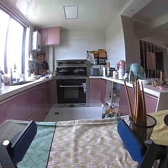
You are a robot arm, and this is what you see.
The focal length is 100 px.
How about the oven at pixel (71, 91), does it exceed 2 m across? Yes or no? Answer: no
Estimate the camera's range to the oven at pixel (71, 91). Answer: Looks like 100.6 in.
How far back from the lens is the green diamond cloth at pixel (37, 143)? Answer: 11.0 in.
